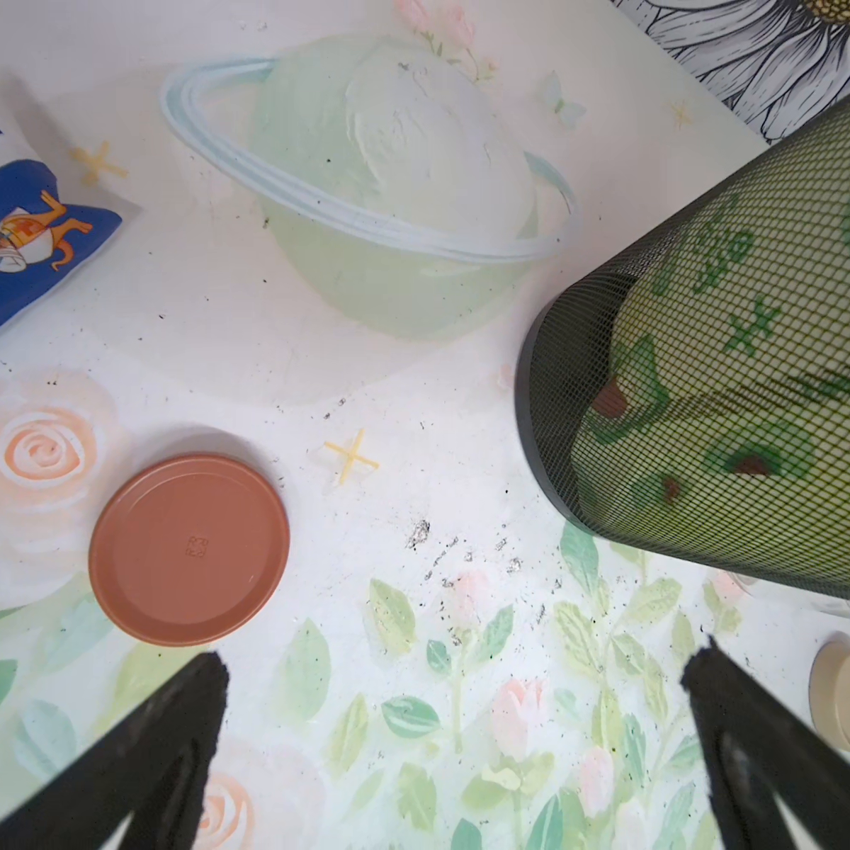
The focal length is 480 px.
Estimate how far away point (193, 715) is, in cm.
8.3
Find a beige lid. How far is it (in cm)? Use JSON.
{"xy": [844, 688], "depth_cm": 42.1}
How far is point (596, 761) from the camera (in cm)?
31.8
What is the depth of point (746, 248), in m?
0.179
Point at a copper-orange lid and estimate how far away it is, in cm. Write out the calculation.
Pixel: (188, 553)
Edges: (123, 485), (254, 615)
Size in pixels = sqrt((254 - 123)^2 + (615 - 485)^2) = 185 px
True size: about 7.9 cm
Distance = focal length * true size / size in pixels = 480 * 7.9 / 185 = 20.5 cm
